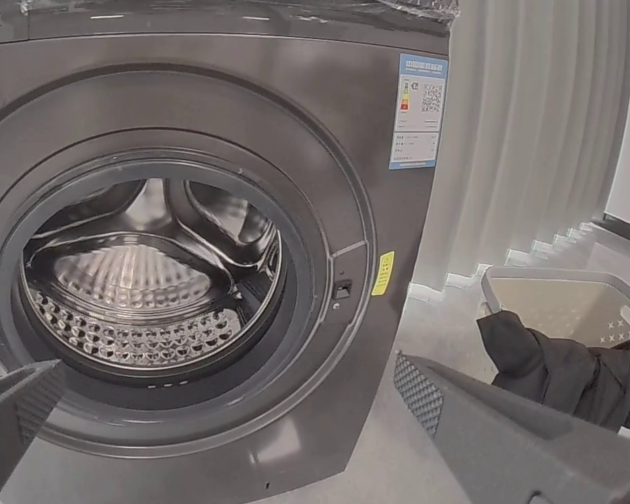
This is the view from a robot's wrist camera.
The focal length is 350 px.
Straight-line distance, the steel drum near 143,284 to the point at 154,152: 40.6 centimeters.
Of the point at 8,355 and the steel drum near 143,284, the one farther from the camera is the steel drum near 143,284.
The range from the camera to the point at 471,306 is 121.2 centimeters.
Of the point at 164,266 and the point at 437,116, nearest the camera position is the point at 437,116.
